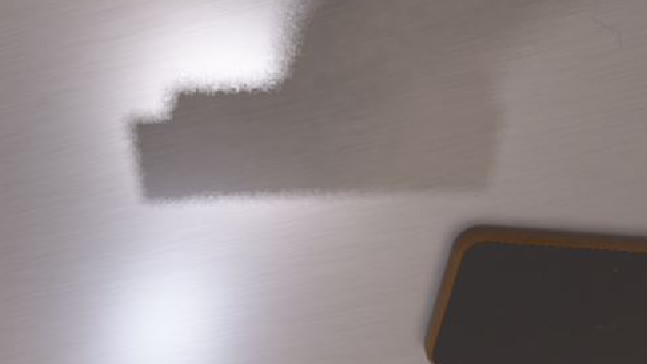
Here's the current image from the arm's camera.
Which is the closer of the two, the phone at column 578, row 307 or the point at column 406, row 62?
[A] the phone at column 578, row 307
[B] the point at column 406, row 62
B
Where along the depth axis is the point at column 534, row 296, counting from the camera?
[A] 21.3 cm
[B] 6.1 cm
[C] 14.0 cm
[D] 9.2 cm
A
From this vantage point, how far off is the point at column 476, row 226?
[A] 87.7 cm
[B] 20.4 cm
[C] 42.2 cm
B
